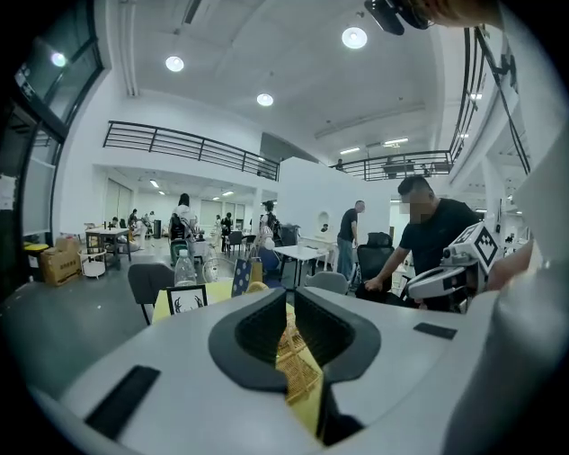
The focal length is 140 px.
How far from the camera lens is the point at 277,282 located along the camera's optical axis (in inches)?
64.57

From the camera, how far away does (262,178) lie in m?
4.891

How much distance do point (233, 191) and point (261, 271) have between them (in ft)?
17.892

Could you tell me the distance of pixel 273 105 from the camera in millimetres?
4095

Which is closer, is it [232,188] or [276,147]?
[232,188]

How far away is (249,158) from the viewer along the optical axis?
177.30 inches

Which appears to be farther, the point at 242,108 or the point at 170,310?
the point at 242,108

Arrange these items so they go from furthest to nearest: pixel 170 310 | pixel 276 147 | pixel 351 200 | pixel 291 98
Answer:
pixel 276 147 > pixel 291 98 > pixel 351 200 > pixel 170 310

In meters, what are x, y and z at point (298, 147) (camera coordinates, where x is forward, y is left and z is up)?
(5.896, -0.680, 3.800)

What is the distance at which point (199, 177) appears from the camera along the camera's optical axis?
3542mm

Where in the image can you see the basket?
[293,348]

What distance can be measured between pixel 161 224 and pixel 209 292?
7474 millimetres

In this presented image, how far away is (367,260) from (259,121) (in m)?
5.793

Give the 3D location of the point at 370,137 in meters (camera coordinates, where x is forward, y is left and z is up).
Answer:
(5.422, -4.383, 4.589)

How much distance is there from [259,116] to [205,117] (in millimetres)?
2039

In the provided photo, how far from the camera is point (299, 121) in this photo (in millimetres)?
5065

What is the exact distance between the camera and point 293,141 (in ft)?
18.467

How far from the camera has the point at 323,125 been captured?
17.014ft
